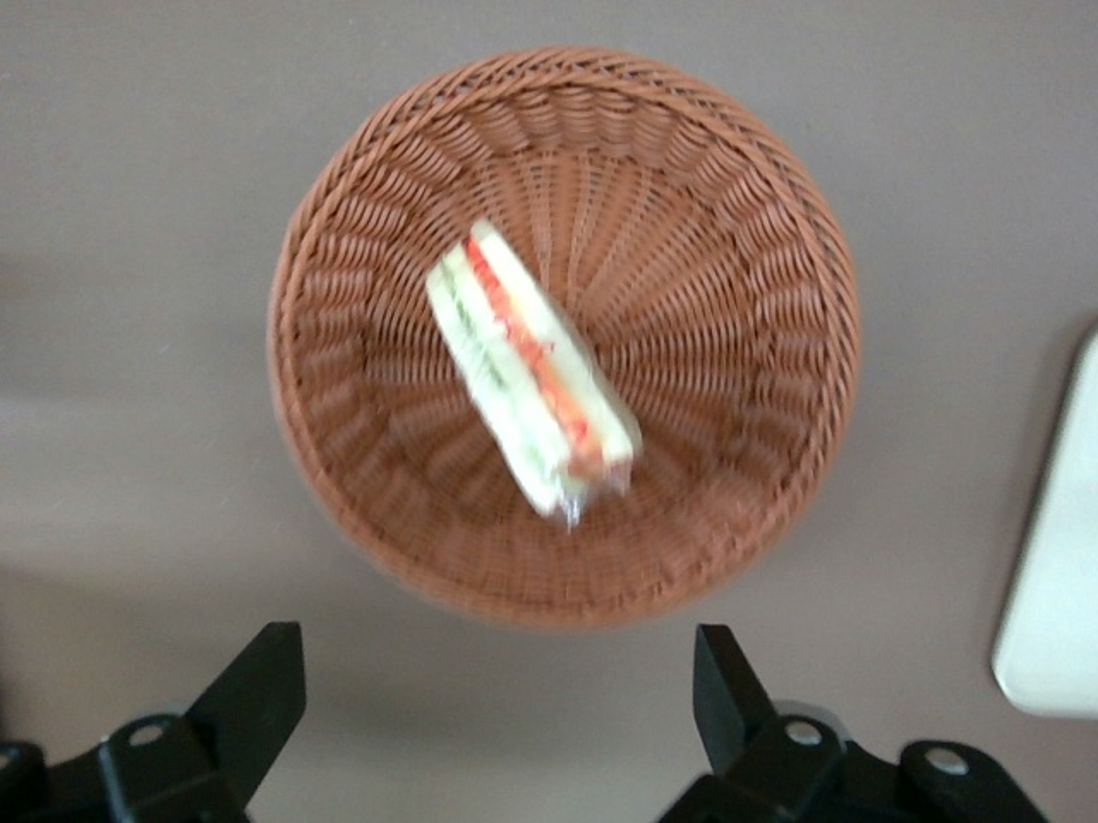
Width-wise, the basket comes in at 28.6 cm.
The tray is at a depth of 41.6 cm.
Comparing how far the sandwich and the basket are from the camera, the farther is the basket.
